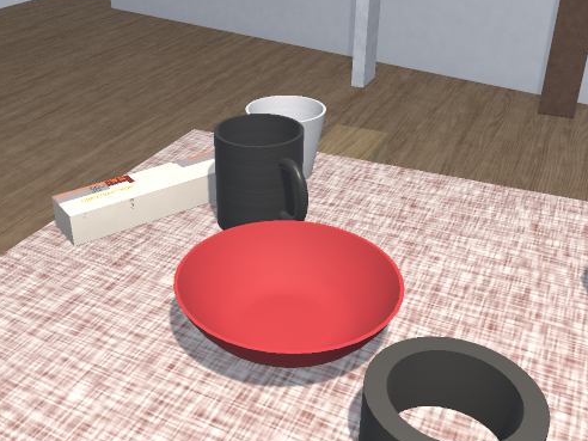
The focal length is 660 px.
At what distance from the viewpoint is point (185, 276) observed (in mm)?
507

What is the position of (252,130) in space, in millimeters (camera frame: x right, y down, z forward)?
(-42, -91, 664)

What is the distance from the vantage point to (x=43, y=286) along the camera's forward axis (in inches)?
21.98

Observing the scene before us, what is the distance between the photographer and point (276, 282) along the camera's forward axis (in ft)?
1.838

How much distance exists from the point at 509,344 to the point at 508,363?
95 mm

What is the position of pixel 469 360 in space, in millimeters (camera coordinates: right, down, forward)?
(108, 87, 431)

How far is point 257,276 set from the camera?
22.00 inches

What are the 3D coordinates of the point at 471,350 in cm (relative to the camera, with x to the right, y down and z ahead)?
(11.0, 8.1, 43.3)

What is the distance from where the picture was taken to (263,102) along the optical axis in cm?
75.5

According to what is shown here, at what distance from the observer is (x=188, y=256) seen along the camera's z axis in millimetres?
519

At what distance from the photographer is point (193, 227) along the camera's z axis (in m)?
0.651

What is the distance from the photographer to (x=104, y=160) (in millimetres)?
2776

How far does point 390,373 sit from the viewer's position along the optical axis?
41.5 centimetres

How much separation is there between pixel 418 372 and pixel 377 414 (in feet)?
0.217
